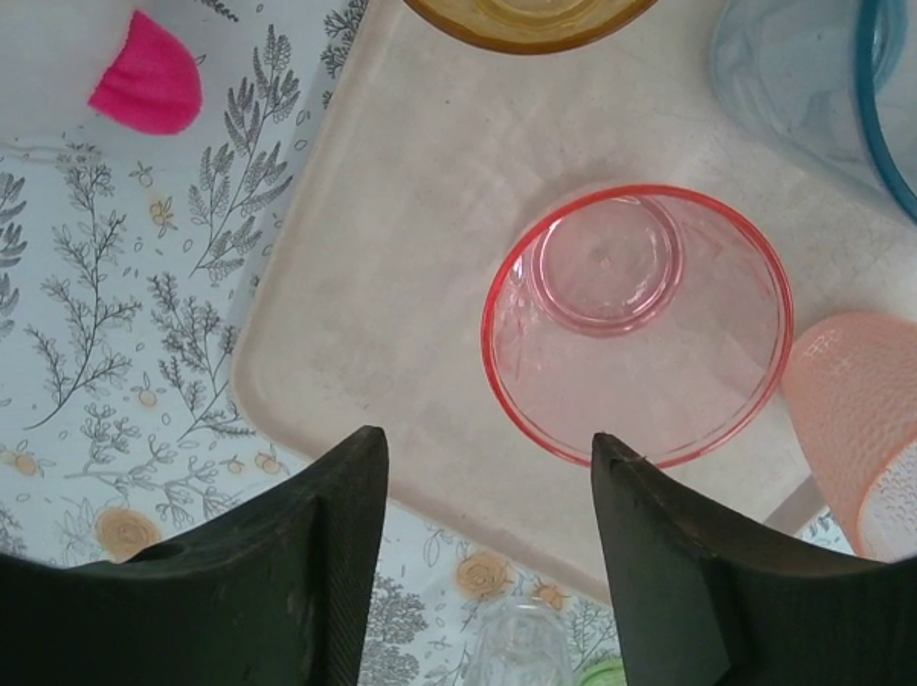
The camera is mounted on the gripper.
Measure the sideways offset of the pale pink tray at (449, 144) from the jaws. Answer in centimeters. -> Should be 1.6 centimeters left.
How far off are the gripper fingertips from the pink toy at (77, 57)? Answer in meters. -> The pink toy at (77, 57) is 0.171 meters away.
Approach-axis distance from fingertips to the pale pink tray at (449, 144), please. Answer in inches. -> 5.3 inches forward.
